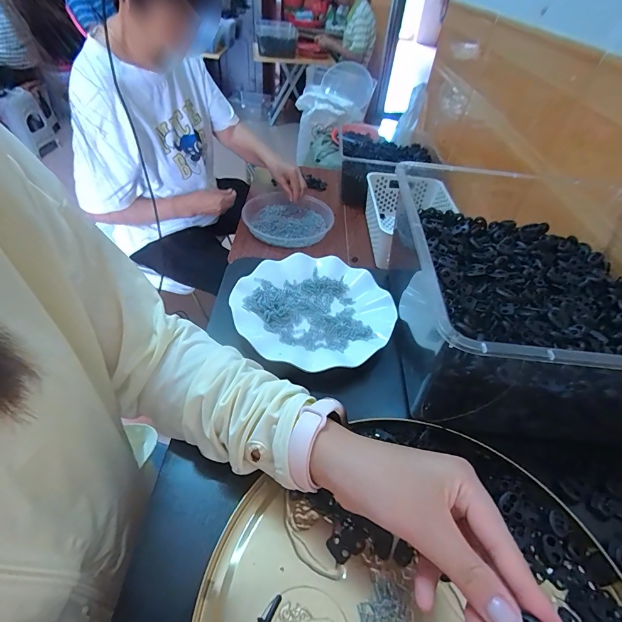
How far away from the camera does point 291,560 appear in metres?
0.262

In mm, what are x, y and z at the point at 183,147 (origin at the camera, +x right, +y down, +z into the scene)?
(-338, -432, 962)

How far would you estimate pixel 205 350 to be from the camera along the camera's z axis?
31.0 centimetres

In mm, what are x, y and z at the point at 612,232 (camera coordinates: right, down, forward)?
(399, -104, 482)

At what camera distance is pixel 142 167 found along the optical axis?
2.828 ft

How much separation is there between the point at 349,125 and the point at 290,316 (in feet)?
4.448

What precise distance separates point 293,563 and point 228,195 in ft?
3.090

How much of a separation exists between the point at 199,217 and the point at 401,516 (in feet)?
3.259

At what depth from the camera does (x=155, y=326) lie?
11.97 inches

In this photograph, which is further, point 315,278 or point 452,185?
point 452,185

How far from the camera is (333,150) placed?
149.9cm

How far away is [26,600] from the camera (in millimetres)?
165

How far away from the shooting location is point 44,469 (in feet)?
0.618

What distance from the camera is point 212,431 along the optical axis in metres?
0.275

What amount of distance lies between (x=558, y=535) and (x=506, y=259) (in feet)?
0.921

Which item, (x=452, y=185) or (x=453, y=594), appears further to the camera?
(x=452, y=185)

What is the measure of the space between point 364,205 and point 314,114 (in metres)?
0.879

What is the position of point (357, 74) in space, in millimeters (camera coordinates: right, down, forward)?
(227, -1145, 1763)

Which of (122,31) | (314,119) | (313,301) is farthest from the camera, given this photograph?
(314,119)

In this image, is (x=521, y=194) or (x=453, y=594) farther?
(x=521, y=194)

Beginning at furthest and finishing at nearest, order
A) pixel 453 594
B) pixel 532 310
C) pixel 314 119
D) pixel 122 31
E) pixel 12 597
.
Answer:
1. pixel 314 119
2. pixel 122 31
3. pixel 532 310
4. pixel 453 594
5. pixel 12 597

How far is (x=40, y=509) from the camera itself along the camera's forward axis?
0.594 ft

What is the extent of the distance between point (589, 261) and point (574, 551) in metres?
0.341
